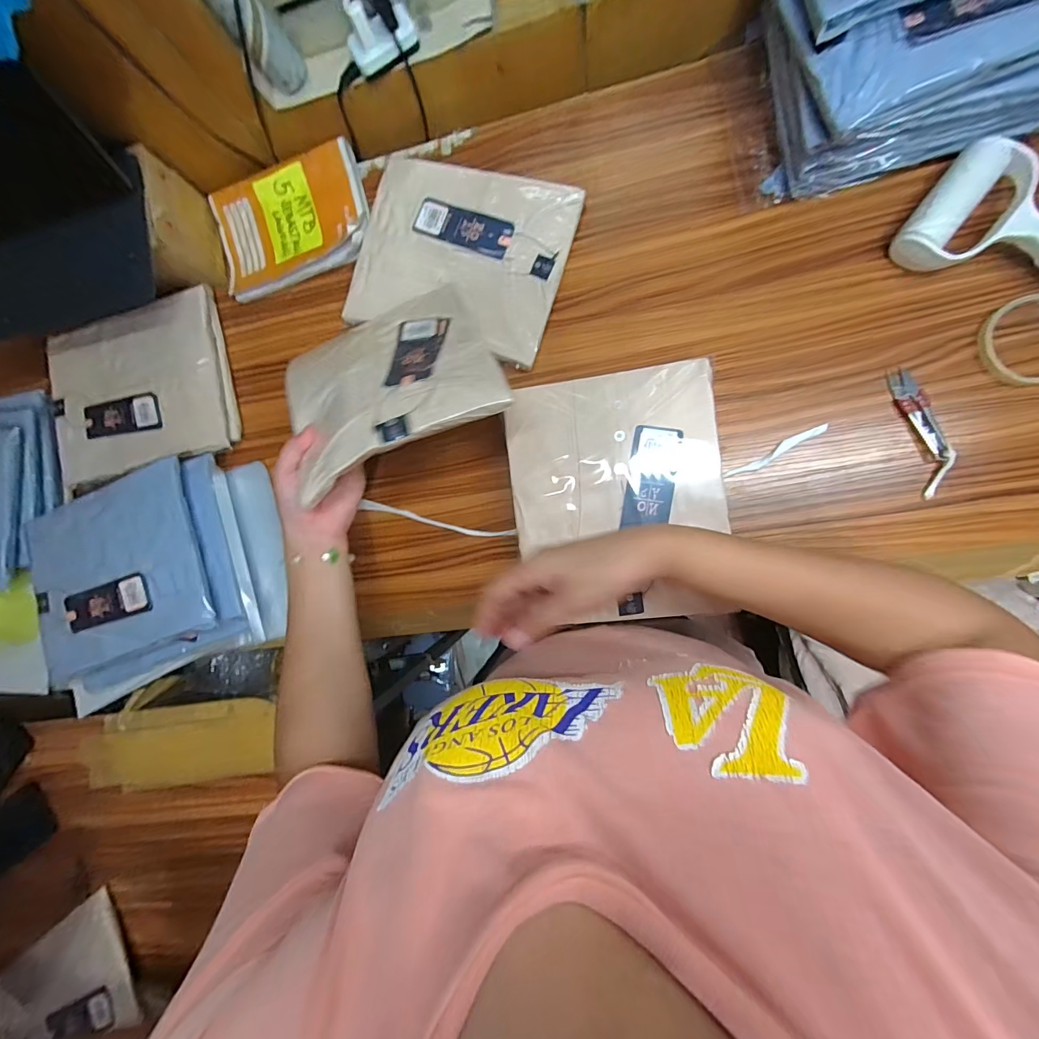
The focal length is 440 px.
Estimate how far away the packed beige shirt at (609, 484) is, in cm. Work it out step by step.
Endpoints: (621, 371), (619, 620)
Real size ≈ 24.9 cm
Size in the image = √((621 − 619)² + (620 − 371)²) = 249 px
Distance from the camera = focal length × real size / size in the image = 440 × 24.9 / 249 = 44.0 cm
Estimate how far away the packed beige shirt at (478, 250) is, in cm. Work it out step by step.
Endpoints: (365, 227), (562, 278)
Real size ≈ 24.2 cm
Size in the image = √((562 − 365)² + (278 − 227)²) = 203 px
Distance from the camera = focal length × real size / size in the image = 440 × 24.2 / 203 = 52.5 cm
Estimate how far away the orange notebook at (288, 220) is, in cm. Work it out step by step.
Endpoints: (222, 249), (365, 193)
Real size ≈ 19.7 cm
Size in the image = √((365 − 222)² + (249 − 193)²) = 154 px
Distance from the camera = focal length × real size / size in the image = 440 × 19.7 / 154 = 56.3 cm
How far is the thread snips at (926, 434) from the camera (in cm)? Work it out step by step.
Endpoints: (894, 371), (934, 495)
Real size ≈ 13.2 cm
Size in the image = √((934 − 894)² + (495 − 371)²) = 130 px
Distance from the camera = focal length × real size / size in the image = 440 × 13.2 / 130 = 44.7 cm
